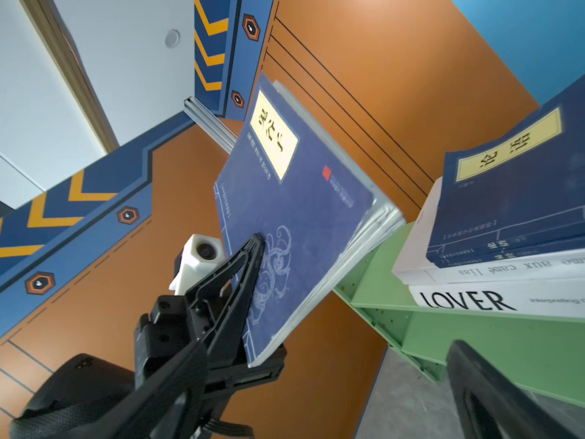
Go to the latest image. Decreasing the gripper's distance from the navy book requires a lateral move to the right.
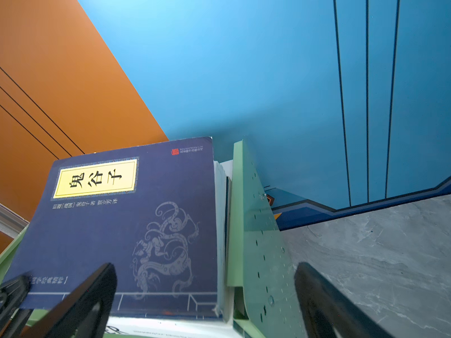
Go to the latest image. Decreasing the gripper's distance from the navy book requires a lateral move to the left.
